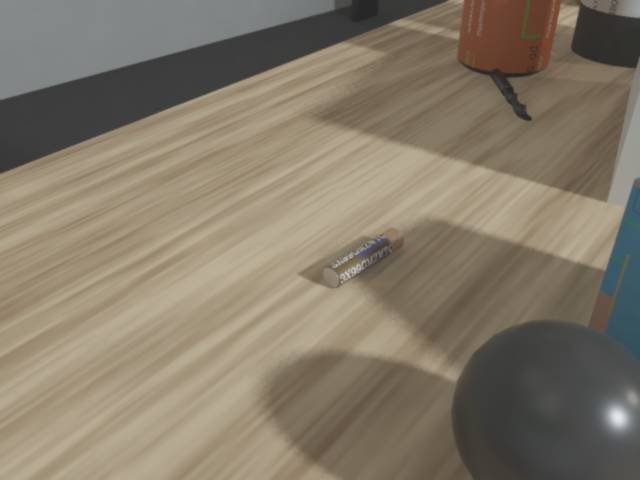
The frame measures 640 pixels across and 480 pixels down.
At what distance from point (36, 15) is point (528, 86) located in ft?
7.795

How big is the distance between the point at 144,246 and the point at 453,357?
0.505 feet

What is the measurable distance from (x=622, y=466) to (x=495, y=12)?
39.6 cm

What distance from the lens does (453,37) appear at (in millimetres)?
588

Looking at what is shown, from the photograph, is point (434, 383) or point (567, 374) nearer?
point (567, 374)

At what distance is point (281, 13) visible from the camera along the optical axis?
3.259 m

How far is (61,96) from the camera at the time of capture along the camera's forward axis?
7.969ft

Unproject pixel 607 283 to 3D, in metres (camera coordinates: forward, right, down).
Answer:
(0.225, 0.103, 0.016)

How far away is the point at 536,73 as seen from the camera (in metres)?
0.503

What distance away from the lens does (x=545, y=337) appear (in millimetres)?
167

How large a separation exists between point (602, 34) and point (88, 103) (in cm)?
218.6

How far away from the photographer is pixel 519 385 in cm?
15.9

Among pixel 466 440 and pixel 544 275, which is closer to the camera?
pixel 466 440

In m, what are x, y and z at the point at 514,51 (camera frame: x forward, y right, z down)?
(0.482, 0.149, -0.145)

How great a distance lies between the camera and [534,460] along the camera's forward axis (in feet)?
0.504

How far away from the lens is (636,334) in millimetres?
221

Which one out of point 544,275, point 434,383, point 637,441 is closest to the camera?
point 637,441

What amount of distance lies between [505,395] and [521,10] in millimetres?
383

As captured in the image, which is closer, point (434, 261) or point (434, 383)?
point (434, 383)

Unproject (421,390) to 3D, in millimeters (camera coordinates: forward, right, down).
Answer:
(225, 36, 54)

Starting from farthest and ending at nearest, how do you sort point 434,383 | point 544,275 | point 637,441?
1. point 544,275
2. point 434,383
3. point 637,441

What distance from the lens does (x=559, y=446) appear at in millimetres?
151

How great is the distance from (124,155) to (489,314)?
239 millimetres
